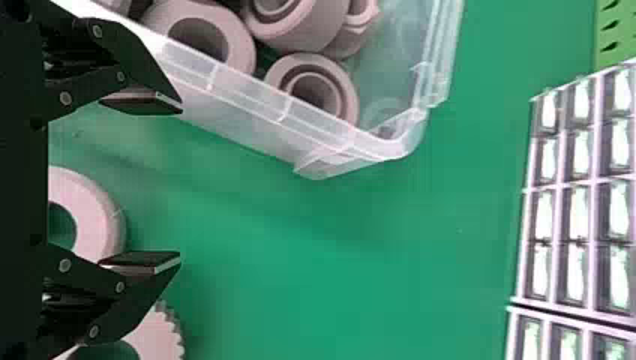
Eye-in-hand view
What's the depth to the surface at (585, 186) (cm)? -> 40.3
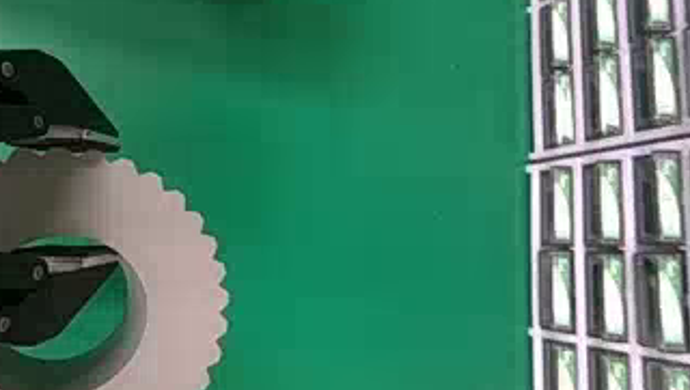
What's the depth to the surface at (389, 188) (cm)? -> 37.7
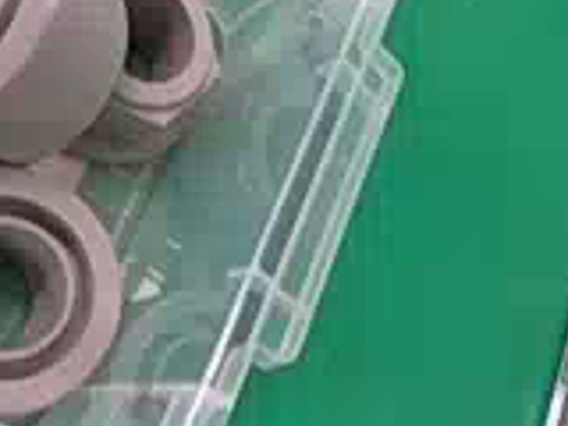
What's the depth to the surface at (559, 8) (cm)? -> 61.7
